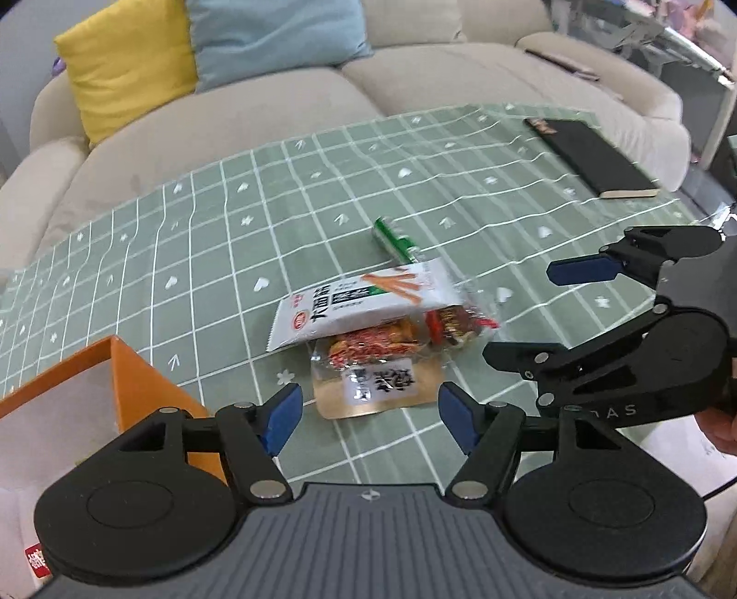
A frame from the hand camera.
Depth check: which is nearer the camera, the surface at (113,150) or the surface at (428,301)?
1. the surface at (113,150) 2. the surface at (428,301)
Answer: 2
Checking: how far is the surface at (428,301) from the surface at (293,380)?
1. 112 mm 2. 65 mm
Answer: 1
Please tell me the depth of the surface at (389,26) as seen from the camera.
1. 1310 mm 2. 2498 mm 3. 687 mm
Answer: 3
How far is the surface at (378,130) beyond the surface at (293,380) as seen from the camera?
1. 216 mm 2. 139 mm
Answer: 1
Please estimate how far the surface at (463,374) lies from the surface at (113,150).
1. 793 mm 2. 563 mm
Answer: 1
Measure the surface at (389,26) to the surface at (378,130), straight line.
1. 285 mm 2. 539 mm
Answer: 2
